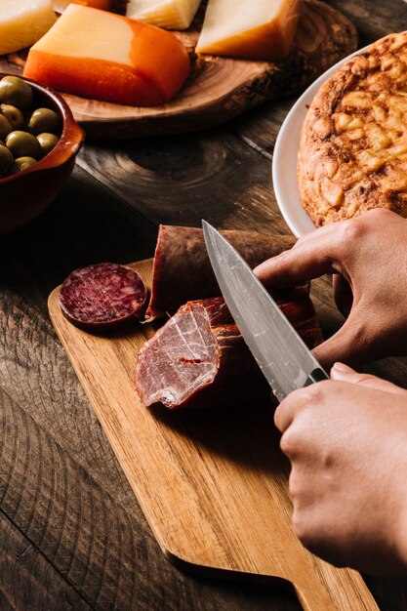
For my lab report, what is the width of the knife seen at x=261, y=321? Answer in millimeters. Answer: Roughly 28 millimeters
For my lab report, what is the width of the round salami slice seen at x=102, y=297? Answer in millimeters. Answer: Roughly 62 millimeters
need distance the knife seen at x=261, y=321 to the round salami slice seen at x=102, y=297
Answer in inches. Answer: Roughly 6.4 inches
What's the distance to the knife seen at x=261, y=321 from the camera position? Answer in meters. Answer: Roughly 0.734 meters
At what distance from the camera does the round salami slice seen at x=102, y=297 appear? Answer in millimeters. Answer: Roughly 852 millimeters
